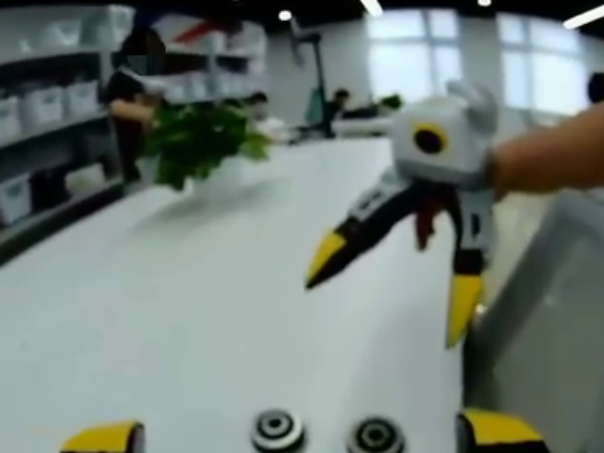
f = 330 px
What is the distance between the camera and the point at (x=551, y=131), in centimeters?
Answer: The depth is 25.4cm.
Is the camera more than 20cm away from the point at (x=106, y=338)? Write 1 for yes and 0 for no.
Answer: 1
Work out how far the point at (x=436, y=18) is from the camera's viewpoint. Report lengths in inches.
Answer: 160.1in, roughly.
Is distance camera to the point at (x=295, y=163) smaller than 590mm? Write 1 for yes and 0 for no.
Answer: 0
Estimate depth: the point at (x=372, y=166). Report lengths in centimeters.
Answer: The camera is 115.4cm from the point at (x=372, y=166).
